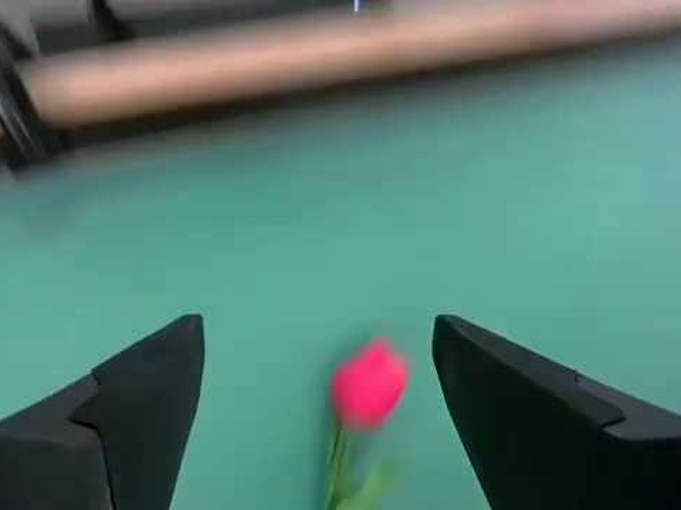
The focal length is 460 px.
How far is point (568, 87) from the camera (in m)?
0.282
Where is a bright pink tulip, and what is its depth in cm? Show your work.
Location: (369, 380)
Endpoints: (340, 414), (402, 357)
Size in the image = √((402 − 340)² + (414 − 357)²) = 84 px
Physical size ≈ 4.9 cm
Distance from the camera = focal length × physical size ÷ size in the image = 460 × 4.9 ÷ 84 = 26.8 cm
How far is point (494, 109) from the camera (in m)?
0.275
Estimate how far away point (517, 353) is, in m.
0.084
